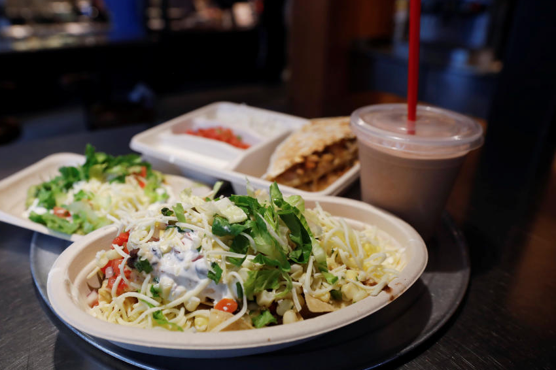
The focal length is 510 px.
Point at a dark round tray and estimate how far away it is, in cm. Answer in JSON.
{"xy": [324, 349], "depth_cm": 29.6}
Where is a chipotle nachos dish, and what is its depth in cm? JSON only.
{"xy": [238, 264], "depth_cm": 29.5}
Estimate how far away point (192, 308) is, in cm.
29.3
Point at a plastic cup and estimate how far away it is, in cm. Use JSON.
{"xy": [411, 159], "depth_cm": 35.4}
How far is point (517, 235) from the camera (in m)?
0.417
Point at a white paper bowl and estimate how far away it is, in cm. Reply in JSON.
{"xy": [225, 342], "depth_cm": 25.6}
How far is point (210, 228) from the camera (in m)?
0.306
